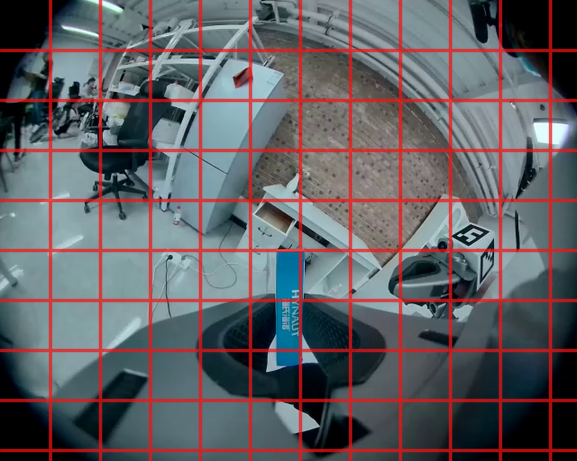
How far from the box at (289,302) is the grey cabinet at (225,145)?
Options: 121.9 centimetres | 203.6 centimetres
121.9 centimetres
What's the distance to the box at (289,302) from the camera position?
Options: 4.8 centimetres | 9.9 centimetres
9.9 centimetres
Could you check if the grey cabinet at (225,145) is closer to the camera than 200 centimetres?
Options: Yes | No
Yes
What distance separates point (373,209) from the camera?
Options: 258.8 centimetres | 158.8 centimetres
158.8 centimetres
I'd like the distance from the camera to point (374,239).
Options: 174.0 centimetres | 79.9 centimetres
174.0 centimetres
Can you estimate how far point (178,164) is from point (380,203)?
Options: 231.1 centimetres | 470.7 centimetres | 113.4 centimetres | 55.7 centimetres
231.1 centimetres
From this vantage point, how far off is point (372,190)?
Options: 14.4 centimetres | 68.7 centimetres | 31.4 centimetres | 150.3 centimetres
150.3 centimetres
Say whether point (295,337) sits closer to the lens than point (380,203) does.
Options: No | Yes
Yes
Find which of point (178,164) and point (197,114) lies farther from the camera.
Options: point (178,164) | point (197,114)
point (178,164)
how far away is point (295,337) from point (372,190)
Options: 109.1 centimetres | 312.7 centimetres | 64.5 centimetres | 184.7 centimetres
184.7 centimetres
